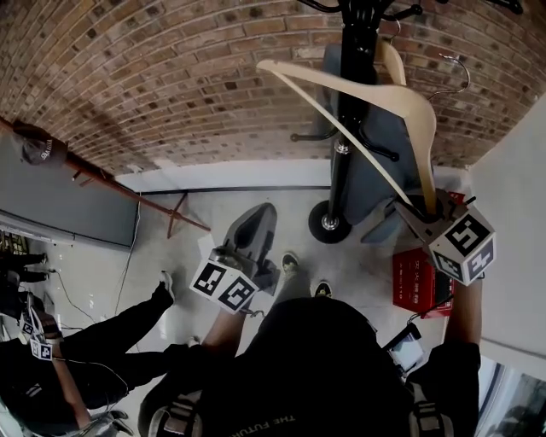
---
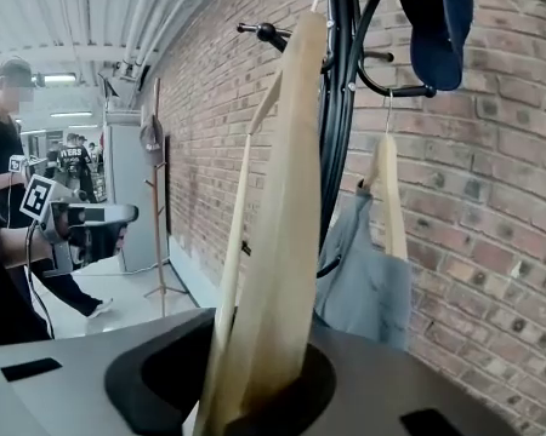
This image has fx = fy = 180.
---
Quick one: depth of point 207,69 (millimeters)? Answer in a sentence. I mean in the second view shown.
The camera depth at point 207,69 is 915 millimetres.
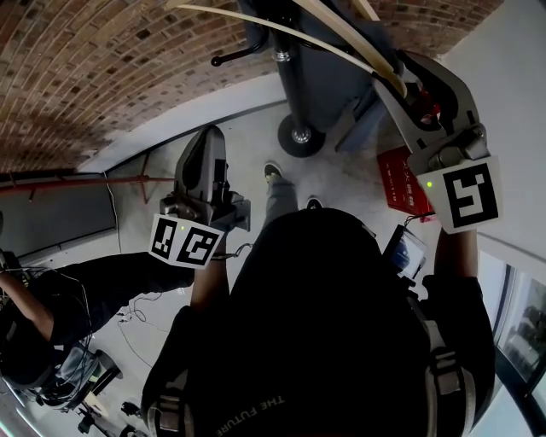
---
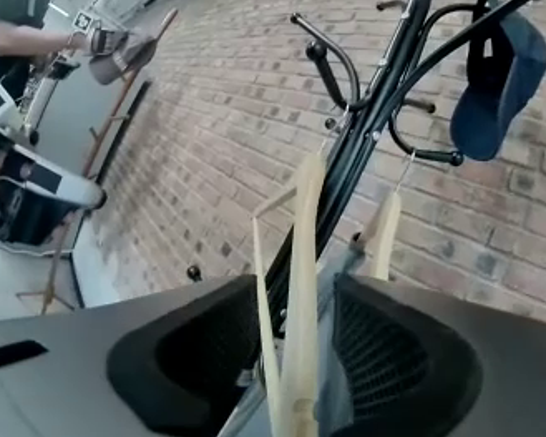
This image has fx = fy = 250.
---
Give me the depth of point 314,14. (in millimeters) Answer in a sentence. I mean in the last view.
From the lens, point 314,14 is about 732 millimetres away.
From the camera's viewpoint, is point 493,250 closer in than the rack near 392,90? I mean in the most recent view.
No.
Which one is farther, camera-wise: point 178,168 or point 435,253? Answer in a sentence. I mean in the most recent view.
Of point 178,168 and point 435,253, the one farther from the camera is point 178,168.
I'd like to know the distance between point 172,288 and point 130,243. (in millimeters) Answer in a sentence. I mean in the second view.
The distance from point 172,288 to point 130,243 is 637 millimetres.
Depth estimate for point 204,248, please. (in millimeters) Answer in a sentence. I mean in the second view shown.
Looking through the camera, point 204,248 is about 1246 millimetres away.
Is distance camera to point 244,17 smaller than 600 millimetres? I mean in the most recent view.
No.
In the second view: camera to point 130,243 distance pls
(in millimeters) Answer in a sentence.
The camera sees point 130,243 at a depth of 1450 millimetres.
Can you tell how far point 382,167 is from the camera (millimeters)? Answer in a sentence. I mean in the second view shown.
The distance between the lens and point 382,167 is 212 millimetres.
